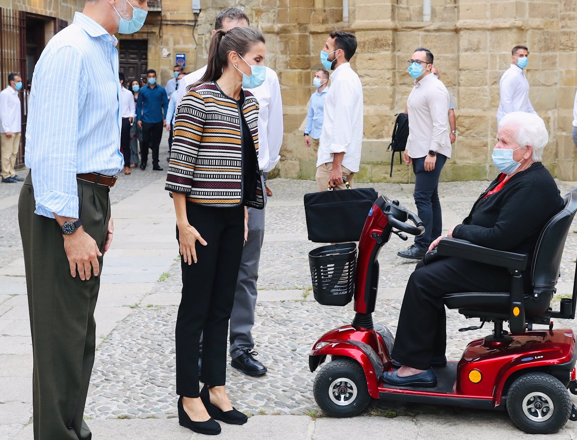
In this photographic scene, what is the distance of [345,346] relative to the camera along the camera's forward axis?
4173 mm

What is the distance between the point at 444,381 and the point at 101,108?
2135mm

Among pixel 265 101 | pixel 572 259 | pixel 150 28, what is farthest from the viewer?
pixel 150 28

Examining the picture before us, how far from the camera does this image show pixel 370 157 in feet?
45.0

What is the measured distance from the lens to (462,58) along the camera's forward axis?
13.3 metres

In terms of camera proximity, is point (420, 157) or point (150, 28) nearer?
point (420, 157)

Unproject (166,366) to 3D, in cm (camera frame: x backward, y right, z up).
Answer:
(-503, -71, -85)

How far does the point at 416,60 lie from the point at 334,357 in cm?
451

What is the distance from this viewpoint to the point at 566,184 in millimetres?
13044

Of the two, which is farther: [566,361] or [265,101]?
[265,101]

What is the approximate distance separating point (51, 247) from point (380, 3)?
11.2 metres

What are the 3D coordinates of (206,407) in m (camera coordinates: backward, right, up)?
(-4.18, -0.39, -0.91)

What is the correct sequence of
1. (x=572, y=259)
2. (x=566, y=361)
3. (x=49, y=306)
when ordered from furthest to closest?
(x=572, y=259) > (x=566, y=361) > (x=49, y=306)

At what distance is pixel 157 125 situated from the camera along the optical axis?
1674cm

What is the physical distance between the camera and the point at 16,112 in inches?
628

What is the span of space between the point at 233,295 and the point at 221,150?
0.73 metres

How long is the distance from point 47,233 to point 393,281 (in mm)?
4442

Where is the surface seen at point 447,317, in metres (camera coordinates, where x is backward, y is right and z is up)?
(-6.14, 1.14, -0.69)

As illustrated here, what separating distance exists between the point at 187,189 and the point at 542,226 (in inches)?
65.3

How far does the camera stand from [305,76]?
590 inches

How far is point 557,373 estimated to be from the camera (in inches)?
155

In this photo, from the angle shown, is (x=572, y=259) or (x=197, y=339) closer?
(x=197, y=339)

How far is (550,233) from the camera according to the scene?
395 cm
